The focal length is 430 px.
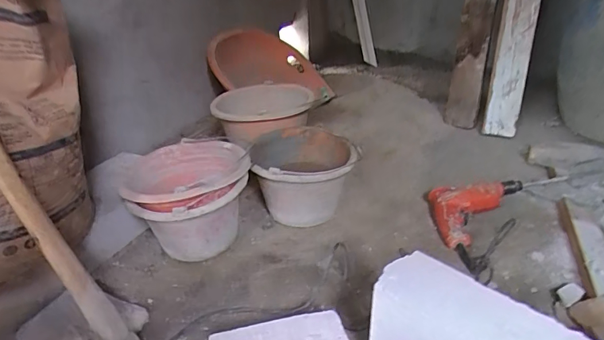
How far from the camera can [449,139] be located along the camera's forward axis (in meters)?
1.341

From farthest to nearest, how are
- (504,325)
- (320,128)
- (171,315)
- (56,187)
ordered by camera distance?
(320,128), (171,315), (56,187), (504,325)

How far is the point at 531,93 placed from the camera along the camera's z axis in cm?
136.7

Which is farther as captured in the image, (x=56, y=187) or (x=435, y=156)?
(x=435, y=156)

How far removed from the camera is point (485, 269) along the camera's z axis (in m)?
0.810

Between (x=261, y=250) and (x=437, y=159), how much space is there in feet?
1.951

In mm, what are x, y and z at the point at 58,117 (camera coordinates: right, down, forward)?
(-376, -81, 660)

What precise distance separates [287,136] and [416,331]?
637 millimetres

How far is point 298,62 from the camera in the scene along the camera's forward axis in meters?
1.879

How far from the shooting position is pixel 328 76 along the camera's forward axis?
180.5 centimetres

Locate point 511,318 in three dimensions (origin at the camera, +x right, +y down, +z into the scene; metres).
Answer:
(0.240, 0.170, 0.488)

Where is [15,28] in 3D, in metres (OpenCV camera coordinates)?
(-0.412, -0.203, 0.612)

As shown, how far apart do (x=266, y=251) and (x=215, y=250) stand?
10.8 centimetres

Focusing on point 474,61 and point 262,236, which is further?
point 474,61

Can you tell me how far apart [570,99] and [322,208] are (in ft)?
2.950

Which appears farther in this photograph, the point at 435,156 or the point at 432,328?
the point at 435,156

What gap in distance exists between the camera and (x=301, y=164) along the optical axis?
42.33 inches

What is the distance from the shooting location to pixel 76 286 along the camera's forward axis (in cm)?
62.3

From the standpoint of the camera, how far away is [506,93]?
4.215 feet

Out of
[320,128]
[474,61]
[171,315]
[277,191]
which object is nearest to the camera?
[171,315]

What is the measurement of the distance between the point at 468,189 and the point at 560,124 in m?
0.653

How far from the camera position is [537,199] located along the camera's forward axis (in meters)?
1.012

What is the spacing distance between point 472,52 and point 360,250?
800mm
